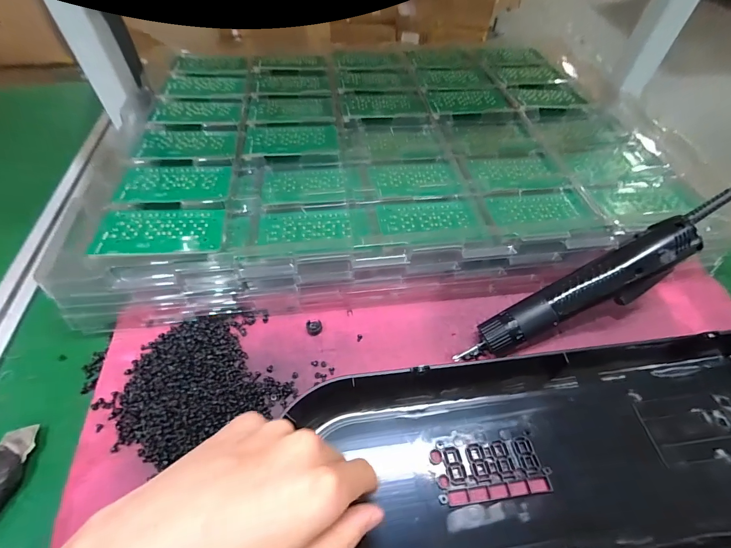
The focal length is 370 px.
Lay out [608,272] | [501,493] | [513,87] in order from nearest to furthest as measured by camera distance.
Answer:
[501,493]
[608,272]
[513,87]

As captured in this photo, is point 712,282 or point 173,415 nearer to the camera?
point 173,415

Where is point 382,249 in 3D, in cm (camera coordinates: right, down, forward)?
(1.6, -2.3, 34.9)

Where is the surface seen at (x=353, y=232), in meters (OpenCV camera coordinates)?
(-0.012, -0.041, 0.359)

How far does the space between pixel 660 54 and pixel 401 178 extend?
1.419 feet

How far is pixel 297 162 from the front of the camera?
415 mm

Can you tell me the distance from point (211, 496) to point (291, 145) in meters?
0.359

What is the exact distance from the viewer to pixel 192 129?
0.433 metres

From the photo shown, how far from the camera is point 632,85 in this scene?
54.8 centimetres

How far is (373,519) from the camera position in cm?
21.0

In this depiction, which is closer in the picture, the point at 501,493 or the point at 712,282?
the point at 501,493

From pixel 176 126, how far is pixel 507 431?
0.473 meters

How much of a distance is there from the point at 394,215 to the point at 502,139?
0.665ft

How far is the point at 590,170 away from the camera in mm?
426

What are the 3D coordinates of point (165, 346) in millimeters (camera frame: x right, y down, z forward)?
(-179, 65, 330)

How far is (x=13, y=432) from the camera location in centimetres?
28.8

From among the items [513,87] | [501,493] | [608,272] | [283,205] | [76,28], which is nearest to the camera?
[501,493]

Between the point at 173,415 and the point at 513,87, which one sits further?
the point at 513,87

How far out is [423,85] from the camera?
51.8 cm

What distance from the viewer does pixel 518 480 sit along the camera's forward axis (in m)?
0.278

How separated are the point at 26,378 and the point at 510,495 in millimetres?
411

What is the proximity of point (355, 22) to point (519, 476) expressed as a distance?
2.207m

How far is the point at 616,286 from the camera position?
0.313 m
